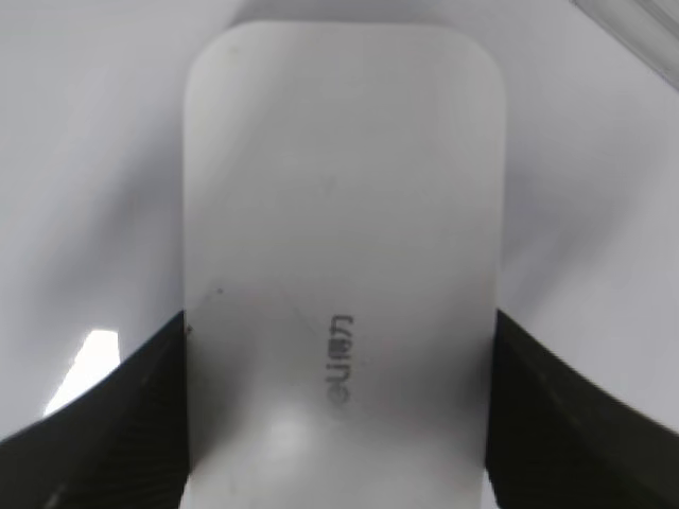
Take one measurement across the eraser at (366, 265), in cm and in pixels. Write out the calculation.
Actual span ~ 6.1 cm
Endpoints: (185, 265), (498, 265)
Span in pixels = 498 - 185 = 313 px
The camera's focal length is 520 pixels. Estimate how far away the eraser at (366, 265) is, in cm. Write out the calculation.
Distance = focal length * actual span / span in pixels = 520 * 6.1 / 313 = 10.1 cm
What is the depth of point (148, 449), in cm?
8.2
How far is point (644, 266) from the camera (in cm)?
16.5
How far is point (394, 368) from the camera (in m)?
0.102
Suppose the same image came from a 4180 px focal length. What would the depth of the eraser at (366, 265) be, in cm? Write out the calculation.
Distance = focal length * actual span / span in pixels = 4180 * 6.1 / 313 = 81.5 cm
